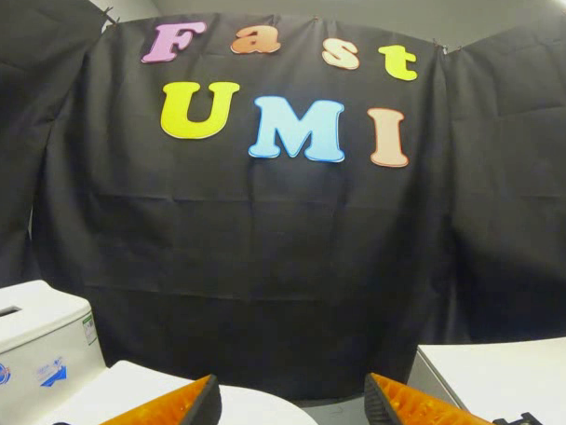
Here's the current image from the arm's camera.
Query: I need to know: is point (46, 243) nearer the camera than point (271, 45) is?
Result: yes
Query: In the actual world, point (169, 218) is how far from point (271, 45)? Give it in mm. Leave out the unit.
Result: 1040
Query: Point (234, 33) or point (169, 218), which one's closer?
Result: point (169, 218)
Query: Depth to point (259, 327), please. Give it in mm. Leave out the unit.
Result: 1052
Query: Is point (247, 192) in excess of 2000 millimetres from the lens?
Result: no
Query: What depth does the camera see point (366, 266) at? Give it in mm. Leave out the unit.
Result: 1138
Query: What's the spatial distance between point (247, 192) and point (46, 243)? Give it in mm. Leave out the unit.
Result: 849
